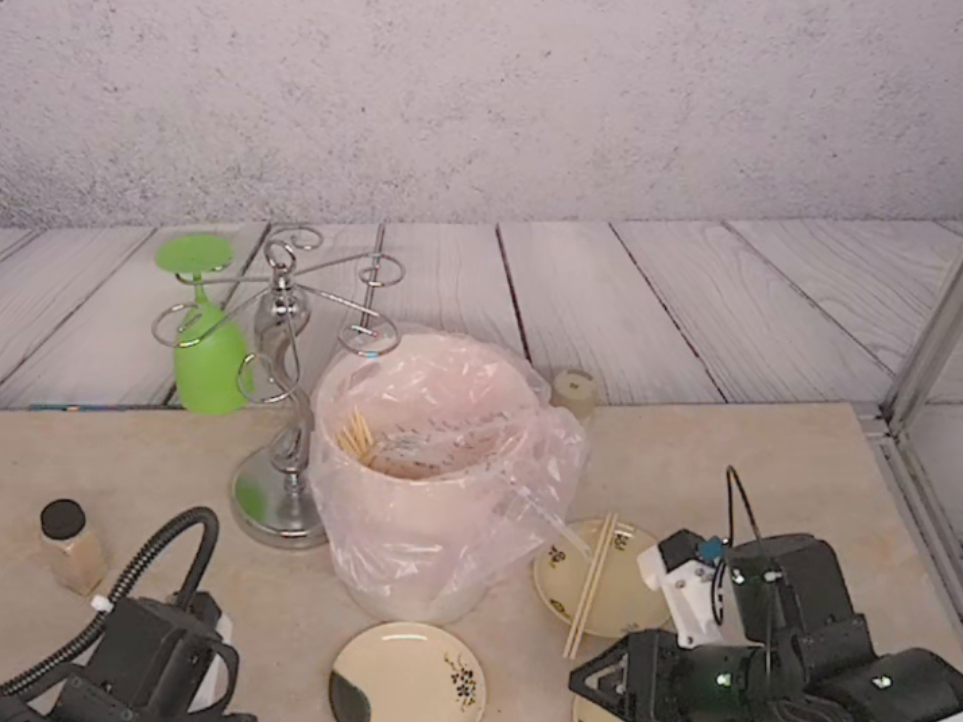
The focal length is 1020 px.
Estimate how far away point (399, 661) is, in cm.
100.8
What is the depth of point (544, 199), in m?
1.064
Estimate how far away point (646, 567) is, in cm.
77.5
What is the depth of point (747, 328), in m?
1.186
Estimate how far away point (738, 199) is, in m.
1.064
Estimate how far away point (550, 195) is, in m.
1.056
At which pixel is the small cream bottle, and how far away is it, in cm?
(577, 387), 111.1 cm
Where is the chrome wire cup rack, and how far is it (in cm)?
(292, 280), 92.5 cm
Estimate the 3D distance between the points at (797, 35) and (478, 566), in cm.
56.6
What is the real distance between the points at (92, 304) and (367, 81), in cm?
40.7
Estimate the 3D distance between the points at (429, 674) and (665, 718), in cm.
32.8
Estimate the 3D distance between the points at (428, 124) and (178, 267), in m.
0.282
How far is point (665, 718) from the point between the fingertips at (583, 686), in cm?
10.8
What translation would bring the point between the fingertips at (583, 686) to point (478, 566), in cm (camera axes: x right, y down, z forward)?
-7.4, -8.9, 7.7
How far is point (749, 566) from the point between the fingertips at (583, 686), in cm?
20.5
